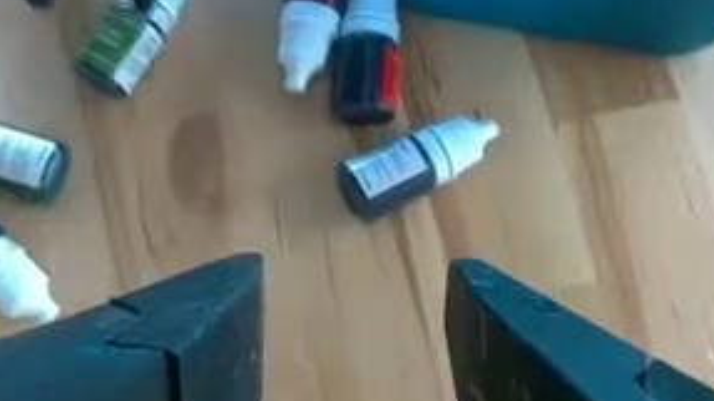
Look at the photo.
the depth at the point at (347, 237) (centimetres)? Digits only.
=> 23.9
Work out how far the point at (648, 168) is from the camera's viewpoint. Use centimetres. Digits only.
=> 25.8
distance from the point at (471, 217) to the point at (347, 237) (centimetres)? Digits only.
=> 3.8
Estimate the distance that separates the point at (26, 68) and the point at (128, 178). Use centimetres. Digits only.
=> 4.6
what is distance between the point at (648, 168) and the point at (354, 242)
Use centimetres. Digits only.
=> 9.5
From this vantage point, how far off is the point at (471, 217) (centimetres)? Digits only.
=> 24.6
